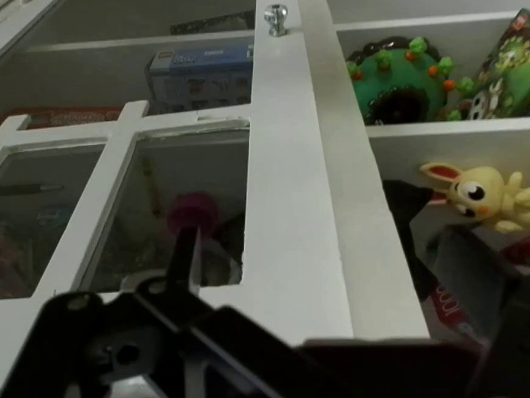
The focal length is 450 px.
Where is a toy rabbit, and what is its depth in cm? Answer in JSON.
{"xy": [513, 208], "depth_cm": 45.7}
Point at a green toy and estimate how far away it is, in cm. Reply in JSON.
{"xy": [398, 70], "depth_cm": 66.2}
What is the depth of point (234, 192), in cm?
47.6
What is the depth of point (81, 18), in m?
0.97
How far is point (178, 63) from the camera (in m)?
0.68
